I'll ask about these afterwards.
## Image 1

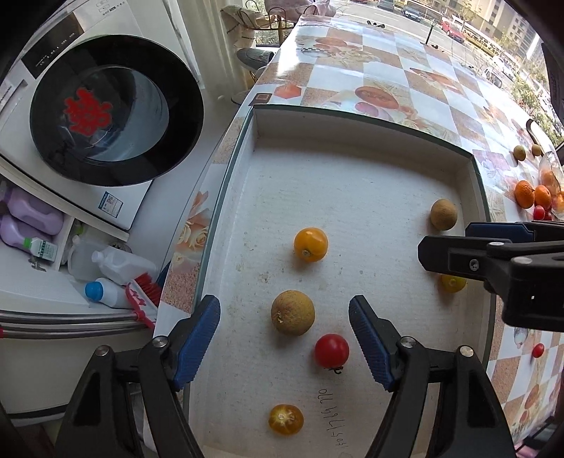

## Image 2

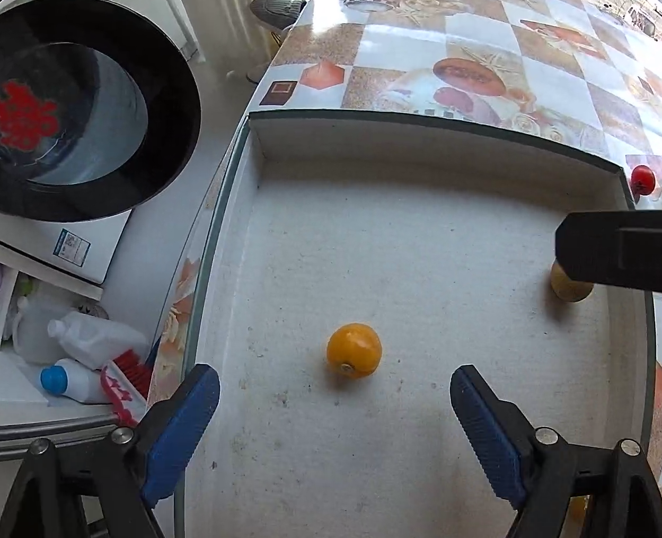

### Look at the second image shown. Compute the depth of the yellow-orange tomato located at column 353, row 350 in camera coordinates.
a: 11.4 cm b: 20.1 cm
a

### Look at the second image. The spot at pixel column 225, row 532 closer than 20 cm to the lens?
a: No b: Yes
b

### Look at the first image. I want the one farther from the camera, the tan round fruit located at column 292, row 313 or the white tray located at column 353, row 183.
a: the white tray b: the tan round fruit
a

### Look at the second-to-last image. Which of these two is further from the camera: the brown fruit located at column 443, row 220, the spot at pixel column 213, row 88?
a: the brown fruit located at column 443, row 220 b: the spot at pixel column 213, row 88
b

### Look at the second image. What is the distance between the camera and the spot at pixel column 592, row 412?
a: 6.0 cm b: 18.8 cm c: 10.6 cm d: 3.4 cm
c

